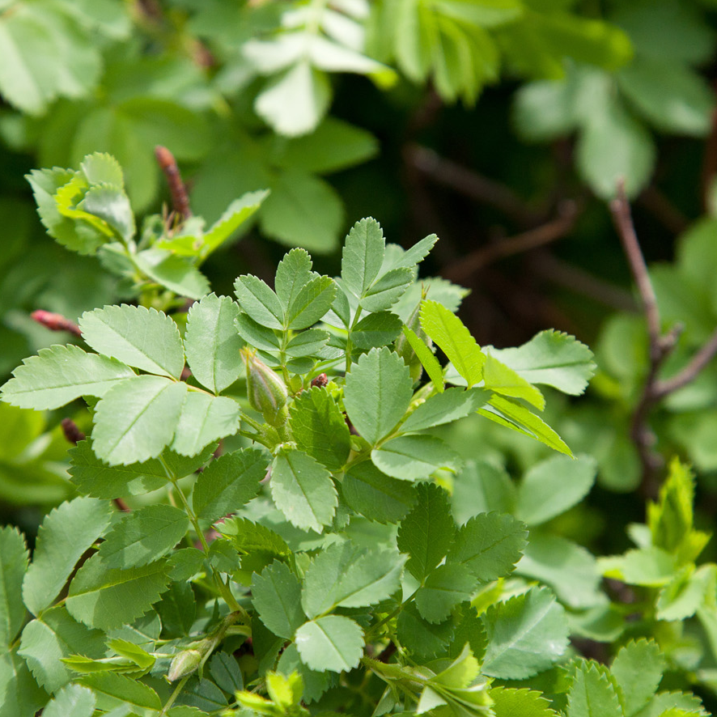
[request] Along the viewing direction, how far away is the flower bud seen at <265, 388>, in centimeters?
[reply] 22.1 centimeters.
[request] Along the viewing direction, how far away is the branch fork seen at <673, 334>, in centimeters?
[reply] 33.2 centimeters.
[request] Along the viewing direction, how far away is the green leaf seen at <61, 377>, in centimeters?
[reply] 21.5 centimeters.
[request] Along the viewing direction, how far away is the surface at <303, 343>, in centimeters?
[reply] 22.4 centimeters.
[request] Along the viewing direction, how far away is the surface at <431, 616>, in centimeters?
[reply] 22.0 centimeters.
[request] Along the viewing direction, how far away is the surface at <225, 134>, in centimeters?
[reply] 37.9 centimeters.
